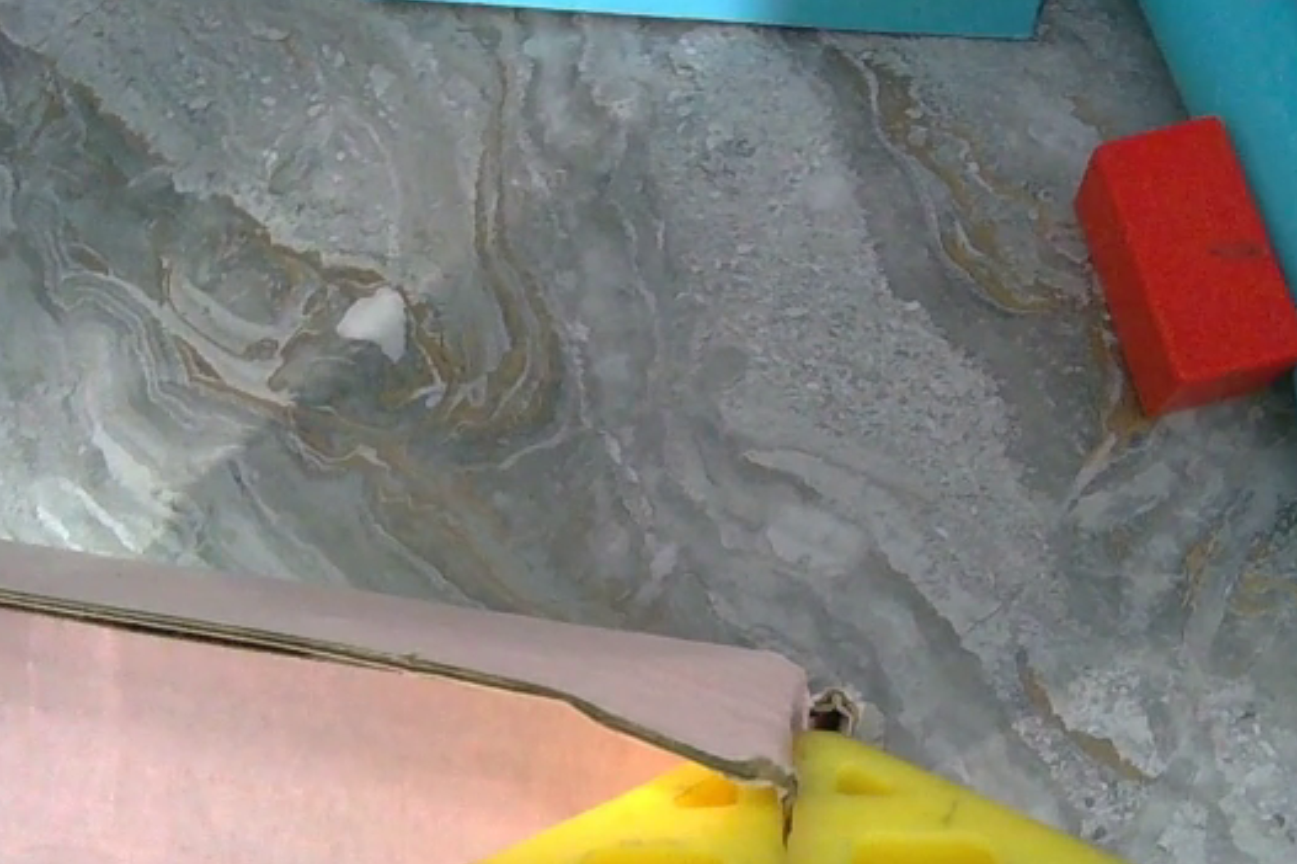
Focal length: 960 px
For the red block at 1207,326 to come early in a sideways sweep across the picture, which side should the sweep start on, right or left?
right

Which edge of the photo, right or left, is the red block at 1207,326 nearer to?
right

